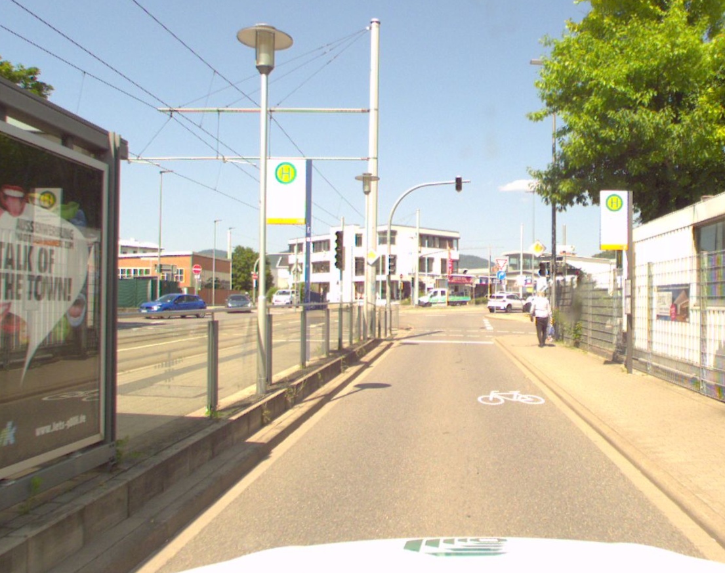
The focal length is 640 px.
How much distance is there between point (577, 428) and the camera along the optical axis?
6934 mm

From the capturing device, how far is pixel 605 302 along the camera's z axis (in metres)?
14.5

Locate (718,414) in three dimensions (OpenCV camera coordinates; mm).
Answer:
(4263, 1510, 7045)

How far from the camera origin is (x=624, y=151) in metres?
16.2

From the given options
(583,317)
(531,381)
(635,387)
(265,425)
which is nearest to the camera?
(265,425)

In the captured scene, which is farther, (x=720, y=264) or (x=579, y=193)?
(x=579, y=193)

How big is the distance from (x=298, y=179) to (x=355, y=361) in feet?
14.2

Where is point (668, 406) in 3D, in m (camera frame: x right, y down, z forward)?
(3.99, 1.53, 7.72)

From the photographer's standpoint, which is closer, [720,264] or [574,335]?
[720,264]

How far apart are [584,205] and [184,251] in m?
56.8

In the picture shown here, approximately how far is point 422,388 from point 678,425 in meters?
4.72

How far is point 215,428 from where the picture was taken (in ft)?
19.7

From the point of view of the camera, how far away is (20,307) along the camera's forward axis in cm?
377

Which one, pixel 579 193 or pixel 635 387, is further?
pixel 579 193

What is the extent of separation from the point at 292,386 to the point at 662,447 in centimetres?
472

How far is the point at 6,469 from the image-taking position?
11.8 feet

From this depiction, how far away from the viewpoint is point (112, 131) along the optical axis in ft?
15.1

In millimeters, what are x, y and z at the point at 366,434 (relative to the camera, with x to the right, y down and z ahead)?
(102, 1640, 7146)

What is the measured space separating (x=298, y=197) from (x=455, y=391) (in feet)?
14.7

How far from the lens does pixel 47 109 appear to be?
395cm

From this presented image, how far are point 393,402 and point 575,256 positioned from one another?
17.6 meters

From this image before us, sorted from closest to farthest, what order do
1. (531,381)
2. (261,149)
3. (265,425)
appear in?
(265,425), (261,149), (531,381)

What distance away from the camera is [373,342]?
17.6 m
